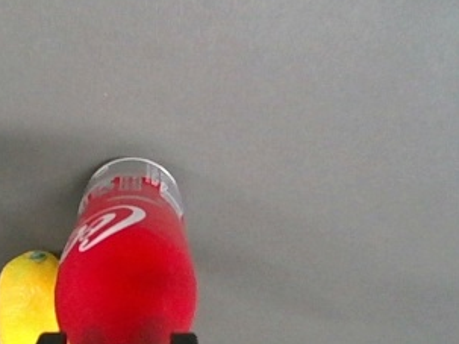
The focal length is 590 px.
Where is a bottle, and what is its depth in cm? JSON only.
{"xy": [128, 278], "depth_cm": 17.2}
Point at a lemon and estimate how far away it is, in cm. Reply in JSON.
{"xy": [26, 279], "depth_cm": 28.7}
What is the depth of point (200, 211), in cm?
32.1
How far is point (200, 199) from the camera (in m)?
0.319
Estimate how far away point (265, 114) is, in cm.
31.0
